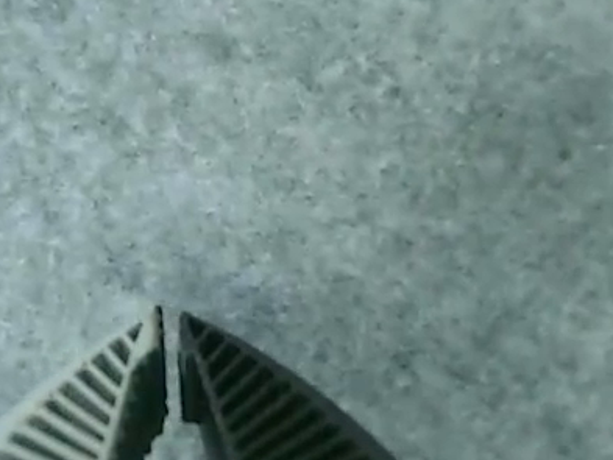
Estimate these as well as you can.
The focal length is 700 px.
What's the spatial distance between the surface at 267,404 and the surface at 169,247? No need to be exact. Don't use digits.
four centimetres

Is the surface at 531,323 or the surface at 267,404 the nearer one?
the surface at 267,404

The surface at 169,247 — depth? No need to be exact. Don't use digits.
thirteen centimetres

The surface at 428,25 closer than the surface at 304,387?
no

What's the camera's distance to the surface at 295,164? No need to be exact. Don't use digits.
fourteen centimetres

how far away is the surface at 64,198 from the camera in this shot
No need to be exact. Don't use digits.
thirteen centimetres

